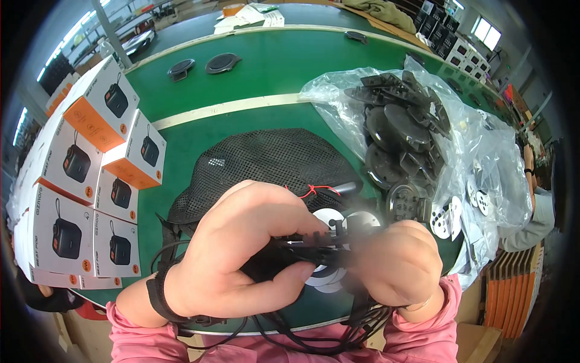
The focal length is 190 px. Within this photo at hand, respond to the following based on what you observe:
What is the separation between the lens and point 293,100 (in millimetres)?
356

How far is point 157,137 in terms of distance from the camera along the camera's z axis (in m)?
0.29

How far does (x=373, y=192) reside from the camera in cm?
29.0

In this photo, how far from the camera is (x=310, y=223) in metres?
0.09

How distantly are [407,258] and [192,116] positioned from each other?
0.42 meters

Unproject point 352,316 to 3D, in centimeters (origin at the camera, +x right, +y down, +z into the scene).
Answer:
(10.4, 19.7, 21.3)

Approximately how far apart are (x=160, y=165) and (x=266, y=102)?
0.24 meters

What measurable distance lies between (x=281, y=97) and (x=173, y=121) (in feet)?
0.79

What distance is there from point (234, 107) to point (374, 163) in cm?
28.9

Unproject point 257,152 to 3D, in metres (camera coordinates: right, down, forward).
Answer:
(-0.034, -0.043, 0.246)

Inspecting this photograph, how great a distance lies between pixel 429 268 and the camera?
87mm

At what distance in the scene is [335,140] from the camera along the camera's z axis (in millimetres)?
320

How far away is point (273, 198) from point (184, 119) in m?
0.35

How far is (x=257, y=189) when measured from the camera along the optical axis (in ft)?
0.34

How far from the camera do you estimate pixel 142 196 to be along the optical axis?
0.29 meters

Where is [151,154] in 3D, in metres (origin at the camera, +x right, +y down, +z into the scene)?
(-0.231, -0.054, 0.264)

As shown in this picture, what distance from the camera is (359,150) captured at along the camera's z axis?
0.31 m
